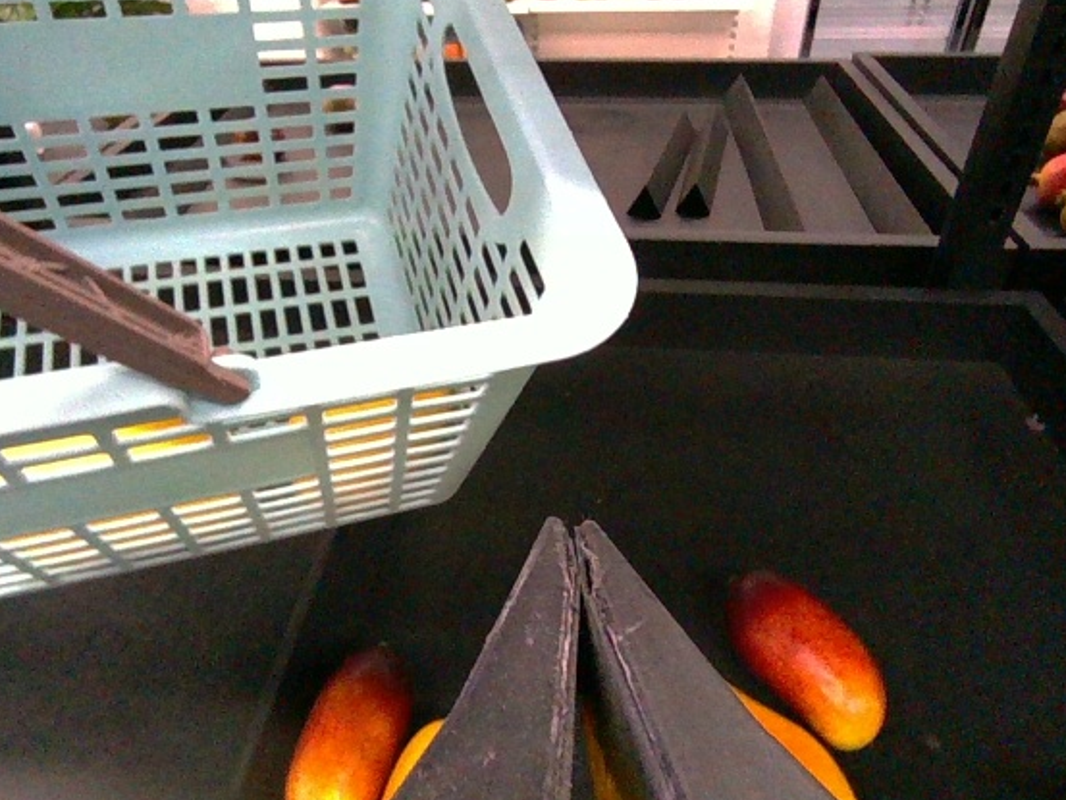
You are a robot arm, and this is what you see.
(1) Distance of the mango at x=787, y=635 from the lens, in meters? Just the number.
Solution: 0.474
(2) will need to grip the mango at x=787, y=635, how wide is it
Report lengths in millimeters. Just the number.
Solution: 60
